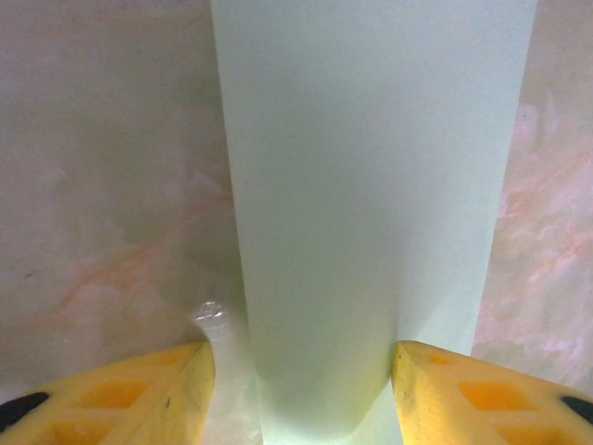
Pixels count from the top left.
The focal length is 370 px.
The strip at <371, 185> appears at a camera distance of 0.091 m.
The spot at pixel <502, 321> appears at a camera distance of 0.146 m.
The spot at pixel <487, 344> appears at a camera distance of 0.148 m.
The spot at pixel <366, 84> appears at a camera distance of 0.082 m.
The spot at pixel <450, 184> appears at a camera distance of 0.103 m.
